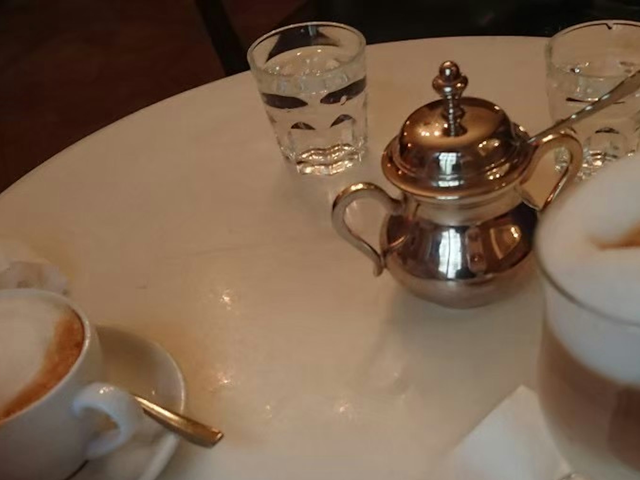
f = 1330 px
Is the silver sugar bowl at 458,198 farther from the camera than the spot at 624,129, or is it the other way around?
It's the spot at 624,129.
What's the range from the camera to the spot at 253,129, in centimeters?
It's roughly 80.2 centimeters from the lens.
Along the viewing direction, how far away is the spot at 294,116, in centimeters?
74.7 centimeters.
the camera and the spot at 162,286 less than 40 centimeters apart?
no
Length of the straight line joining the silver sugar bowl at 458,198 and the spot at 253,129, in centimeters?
I get 25.2 centimeters.
